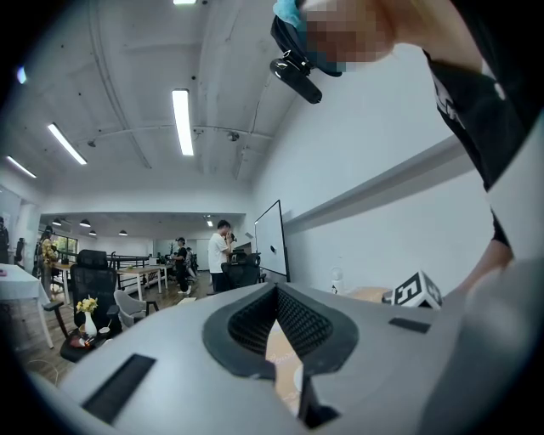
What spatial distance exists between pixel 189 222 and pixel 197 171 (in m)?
3.035

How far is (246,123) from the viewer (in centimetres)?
198.8

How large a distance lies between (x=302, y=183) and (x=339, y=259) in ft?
2.939

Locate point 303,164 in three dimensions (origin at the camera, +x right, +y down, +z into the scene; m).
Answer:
(0.346, -0.631, 1.386)

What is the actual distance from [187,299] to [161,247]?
15.213ft

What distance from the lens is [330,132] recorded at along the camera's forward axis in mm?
993

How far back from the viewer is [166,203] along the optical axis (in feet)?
8.604

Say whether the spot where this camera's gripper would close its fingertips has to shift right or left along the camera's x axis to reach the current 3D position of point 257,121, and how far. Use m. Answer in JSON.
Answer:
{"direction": "left", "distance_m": 0.268}

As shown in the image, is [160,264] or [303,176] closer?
[303,176]

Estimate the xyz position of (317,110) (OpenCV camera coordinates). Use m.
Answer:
(0.481, -1.182, 1.094)

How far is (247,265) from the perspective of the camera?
1646 millimetres

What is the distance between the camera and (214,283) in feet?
5.767

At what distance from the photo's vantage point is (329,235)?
4.065ft

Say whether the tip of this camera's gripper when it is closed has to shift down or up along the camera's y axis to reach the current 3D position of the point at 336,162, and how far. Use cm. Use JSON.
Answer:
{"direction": "up", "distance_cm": 53.6}

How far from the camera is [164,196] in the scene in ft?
8.629

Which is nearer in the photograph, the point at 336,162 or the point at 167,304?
the point at 336,162

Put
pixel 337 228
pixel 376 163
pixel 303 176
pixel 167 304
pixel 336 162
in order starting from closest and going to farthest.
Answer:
pixel 376 163
pixel 336 162
pixel 337 228
pixel 303 176
pixel 167 304

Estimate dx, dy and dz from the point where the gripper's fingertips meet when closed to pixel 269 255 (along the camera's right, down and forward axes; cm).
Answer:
(-5.2, 47.3, 170.5)

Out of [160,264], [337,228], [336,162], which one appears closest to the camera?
[336,162]

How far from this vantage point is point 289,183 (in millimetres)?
1650

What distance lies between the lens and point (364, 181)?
30.05 inches

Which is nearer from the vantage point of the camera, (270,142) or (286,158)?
(286,158)

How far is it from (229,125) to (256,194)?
61.57 inches

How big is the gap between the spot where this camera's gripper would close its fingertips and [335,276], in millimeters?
875

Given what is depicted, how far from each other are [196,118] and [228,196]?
1.919m

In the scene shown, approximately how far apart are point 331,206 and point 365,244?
49.2 cm

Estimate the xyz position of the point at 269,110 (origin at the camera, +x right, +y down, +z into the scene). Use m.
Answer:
(-0.047, -1.688, 1.624)
